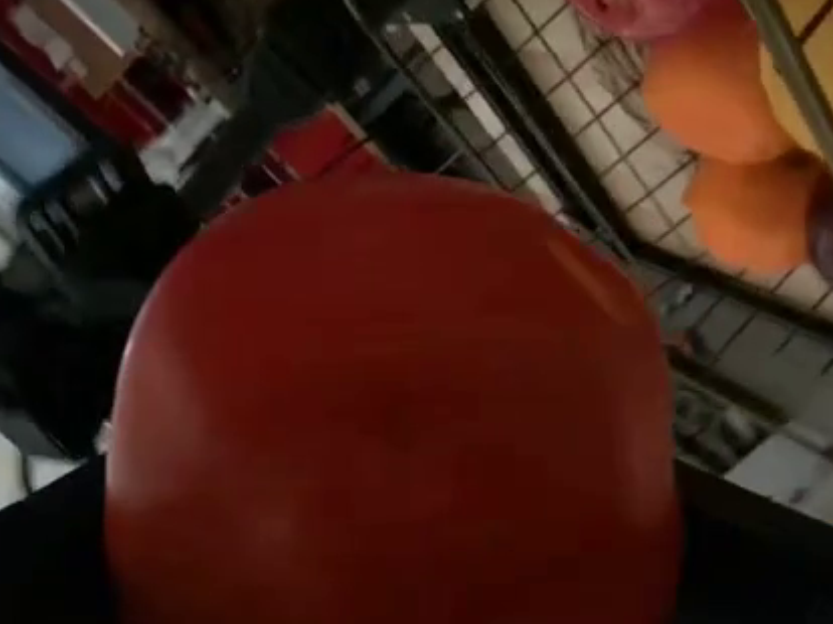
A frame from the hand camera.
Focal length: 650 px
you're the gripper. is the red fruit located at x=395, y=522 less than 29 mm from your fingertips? nope
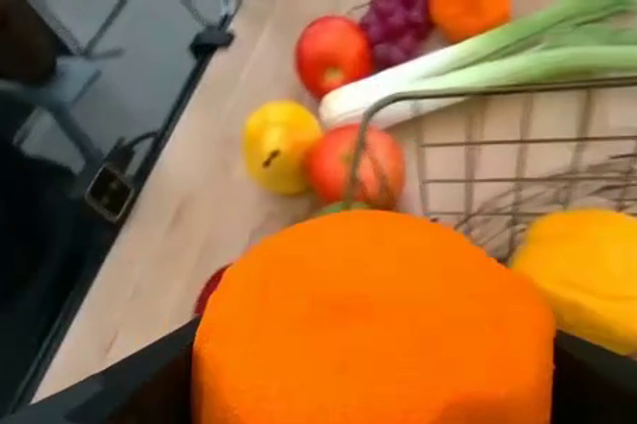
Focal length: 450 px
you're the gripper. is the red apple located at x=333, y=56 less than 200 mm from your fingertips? nope
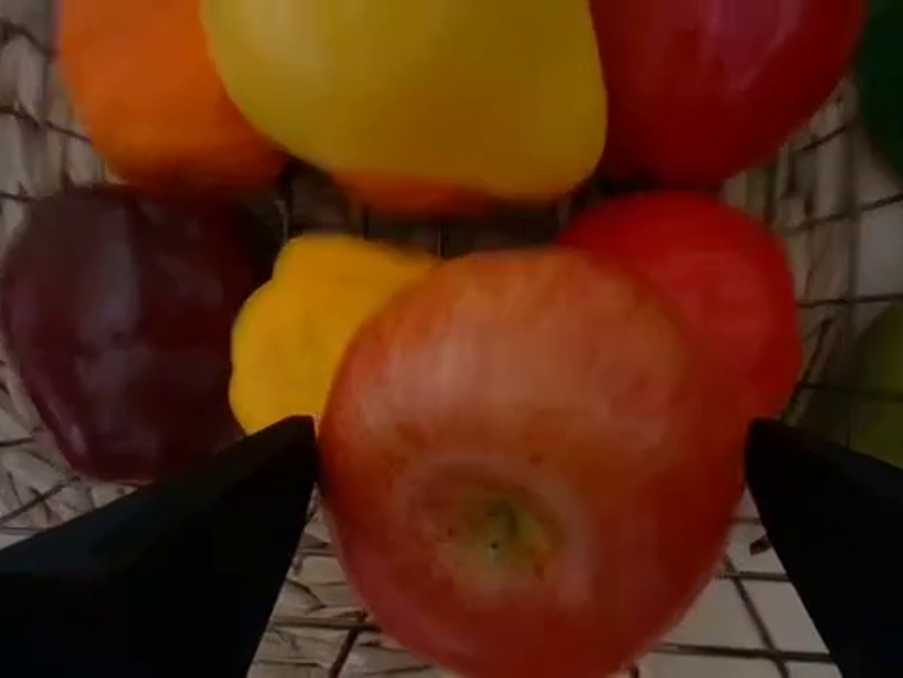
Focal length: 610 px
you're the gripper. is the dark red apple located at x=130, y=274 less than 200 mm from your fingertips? yep
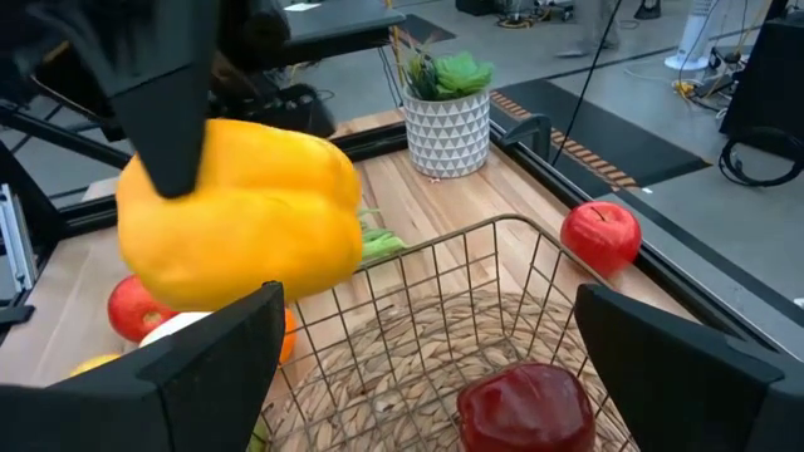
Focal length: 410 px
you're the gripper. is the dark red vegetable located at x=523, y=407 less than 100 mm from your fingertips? nope
